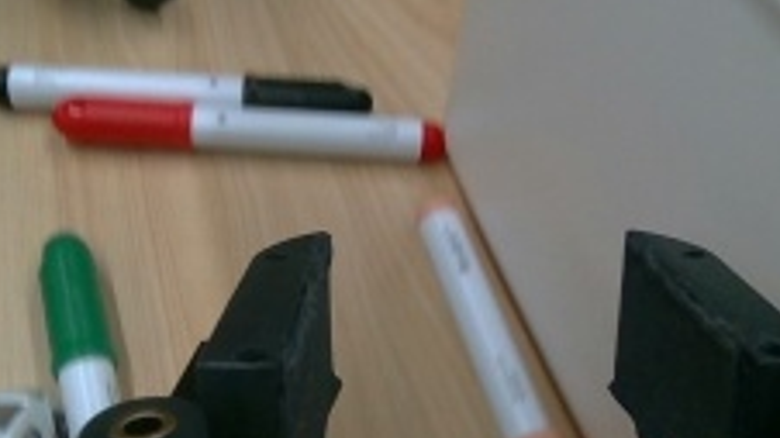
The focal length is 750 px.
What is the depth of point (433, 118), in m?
0.297
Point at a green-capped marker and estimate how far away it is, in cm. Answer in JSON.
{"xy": [81, 346], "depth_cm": 20.2}
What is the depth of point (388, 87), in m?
0.304
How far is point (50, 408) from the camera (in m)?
0.191
